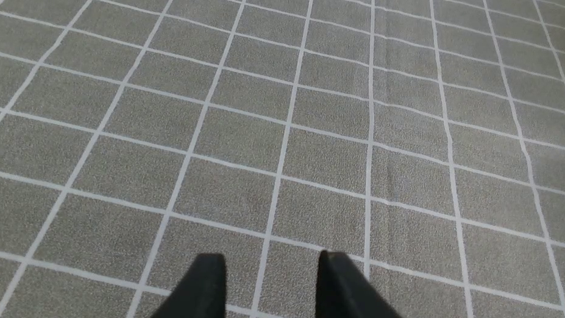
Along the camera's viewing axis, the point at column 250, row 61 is 35.5 cm out.
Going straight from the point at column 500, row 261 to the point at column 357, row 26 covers 20.1 cm.
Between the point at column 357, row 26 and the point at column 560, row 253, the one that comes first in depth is the point at column 560, row 253.
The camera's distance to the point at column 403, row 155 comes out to 32.4 cm.
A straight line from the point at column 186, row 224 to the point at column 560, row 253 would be 19.3 cm long.
